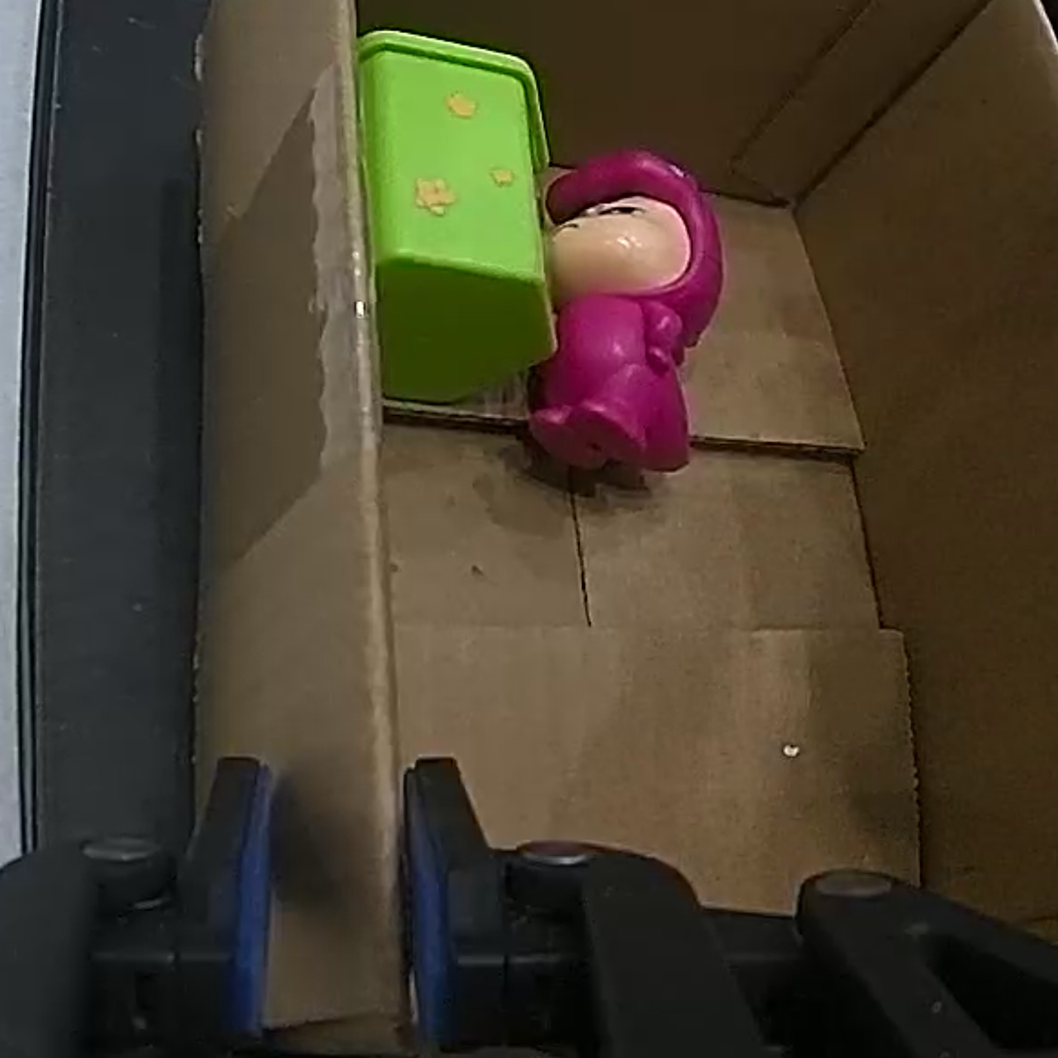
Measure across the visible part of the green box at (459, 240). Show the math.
Physical size ≈ 6.6 cm
Edge pixels: (446, 41), (470, 395)
Apparent size = √((470 − 446)² + (395 − 41)²) = 355 px
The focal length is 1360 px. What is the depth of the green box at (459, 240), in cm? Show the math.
Depth = focal length × physical size / apparent size = 1360 × 6.6 / 355 = 25.3 cm
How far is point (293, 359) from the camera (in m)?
0.182
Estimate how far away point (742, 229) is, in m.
0.312
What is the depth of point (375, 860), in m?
0.135
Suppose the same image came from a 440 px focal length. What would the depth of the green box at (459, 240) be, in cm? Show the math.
Depth = focal length × physical size / apparent size = 440 × 6.6 / 355 = 8.2 cm
